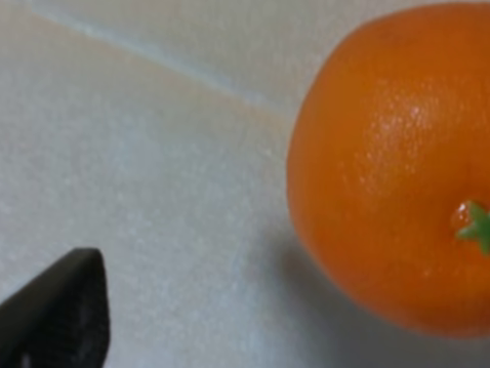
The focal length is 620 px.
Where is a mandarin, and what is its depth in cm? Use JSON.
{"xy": [454, 164], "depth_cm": 11.3}
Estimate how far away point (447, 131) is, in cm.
11.3
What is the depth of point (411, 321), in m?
0.128
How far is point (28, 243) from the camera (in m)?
0.187
